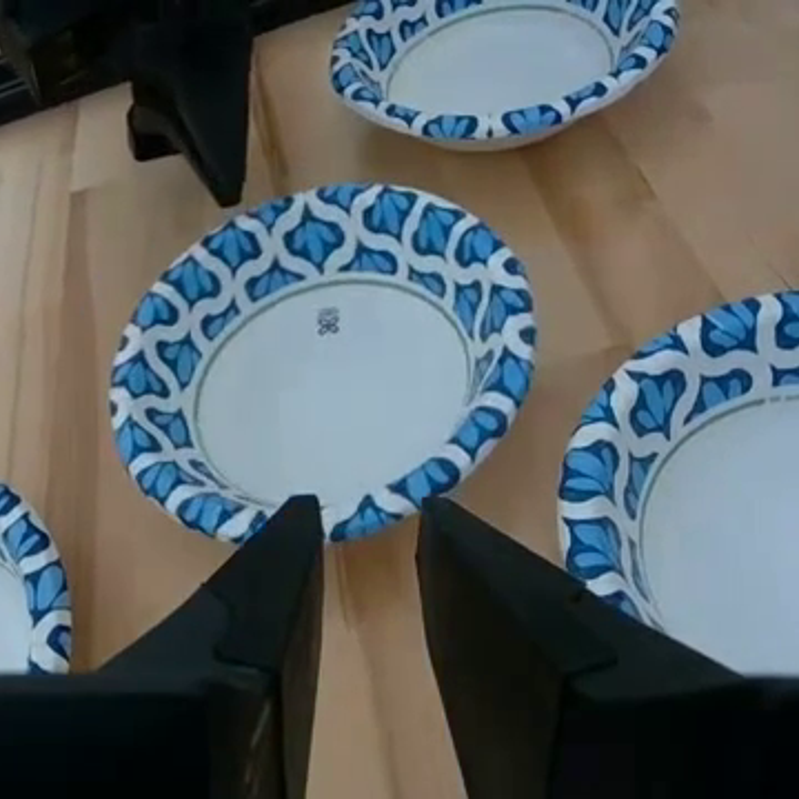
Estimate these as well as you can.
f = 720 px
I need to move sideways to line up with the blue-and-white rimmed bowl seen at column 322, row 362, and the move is one centimetre to the left.
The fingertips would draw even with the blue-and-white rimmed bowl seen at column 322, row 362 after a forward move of twenty-four centimetres.
